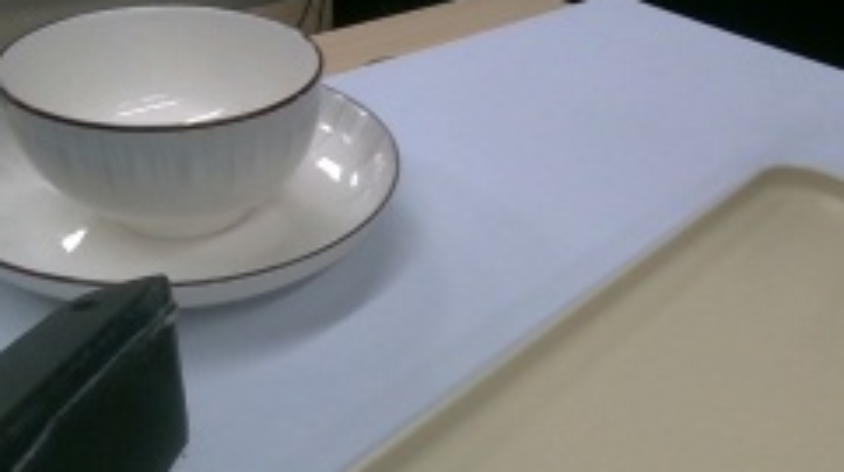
Query: Is the bowl at 159,92 over 0.2 m across?
(A) Yes
(B) No
Result: (B) No
Query: Choose right or left: which way should the bowl at 159,92 move to be centred horizontally in this photo?
(A) right
(B) left
Result: (A) right
